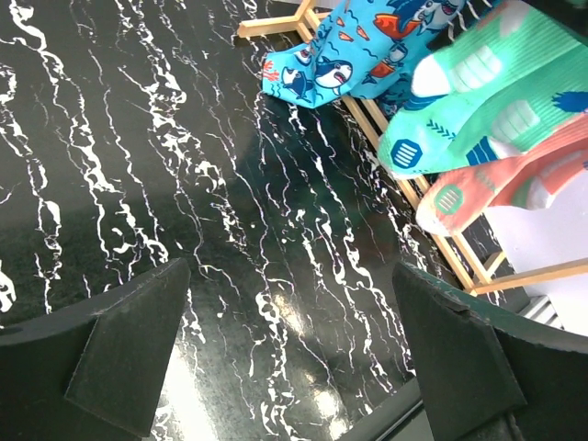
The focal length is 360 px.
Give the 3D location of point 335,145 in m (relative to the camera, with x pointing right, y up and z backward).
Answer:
(0.070, 0.135, -0.620)

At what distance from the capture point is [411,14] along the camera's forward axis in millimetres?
463

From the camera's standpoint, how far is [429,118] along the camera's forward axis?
0.497 metres

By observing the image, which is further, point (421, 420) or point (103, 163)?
point (421, 420)

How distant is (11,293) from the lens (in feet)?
1.093

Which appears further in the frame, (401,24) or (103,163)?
(401,24)

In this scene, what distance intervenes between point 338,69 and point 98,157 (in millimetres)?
359

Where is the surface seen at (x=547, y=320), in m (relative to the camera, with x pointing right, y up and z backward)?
(0.539, -0.206, -0.757)

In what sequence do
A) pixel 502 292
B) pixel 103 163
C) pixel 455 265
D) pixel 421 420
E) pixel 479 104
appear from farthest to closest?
1. pixel 502 292
2. pixel 455 265
3. pixel 421 420
4. pixel 479 104
5. pixel 103 163

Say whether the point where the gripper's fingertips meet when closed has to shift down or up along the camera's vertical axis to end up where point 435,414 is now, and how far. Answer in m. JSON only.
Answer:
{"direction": "down", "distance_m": 0.038}

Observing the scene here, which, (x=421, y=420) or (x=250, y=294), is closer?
(x=250, y=294)

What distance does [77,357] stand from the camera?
0.235 feet

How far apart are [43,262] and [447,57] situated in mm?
503

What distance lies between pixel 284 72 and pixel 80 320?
23.33 inches

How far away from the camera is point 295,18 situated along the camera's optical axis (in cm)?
64.8

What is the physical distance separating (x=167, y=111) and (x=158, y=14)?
0.568ft

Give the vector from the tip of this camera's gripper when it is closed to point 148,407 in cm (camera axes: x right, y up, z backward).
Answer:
(-4.3, -3.7, 4.1)

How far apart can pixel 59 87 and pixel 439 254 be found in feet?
2.077

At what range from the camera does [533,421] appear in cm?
6.8

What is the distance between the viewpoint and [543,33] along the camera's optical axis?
37.0 cm

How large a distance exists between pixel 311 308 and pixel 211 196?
0.660 ft

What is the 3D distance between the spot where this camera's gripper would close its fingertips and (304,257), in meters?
0.361

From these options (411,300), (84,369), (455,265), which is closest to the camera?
(84,369)

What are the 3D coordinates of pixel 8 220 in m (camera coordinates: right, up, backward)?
(-0.285, 0.003, -0.352)

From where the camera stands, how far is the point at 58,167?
39.1 centimetres

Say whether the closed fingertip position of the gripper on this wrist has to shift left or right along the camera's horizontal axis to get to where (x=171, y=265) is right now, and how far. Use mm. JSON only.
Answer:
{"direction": "left", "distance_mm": 43}

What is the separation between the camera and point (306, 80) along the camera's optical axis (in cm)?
60.0
